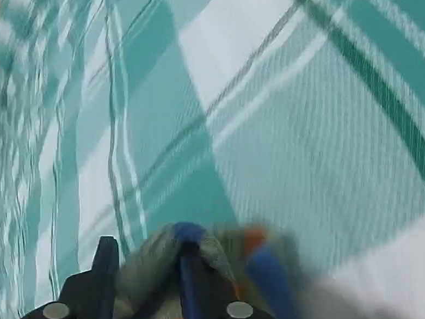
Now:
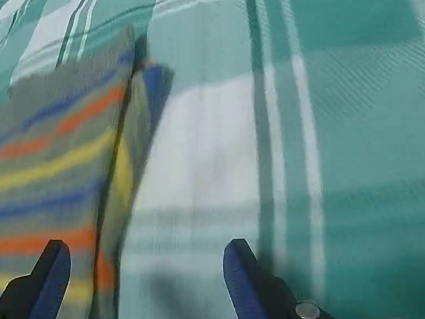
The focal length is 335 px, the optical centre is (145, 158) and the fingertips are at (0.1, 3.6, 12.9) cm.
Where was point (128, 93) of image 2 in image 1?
[243, 293]
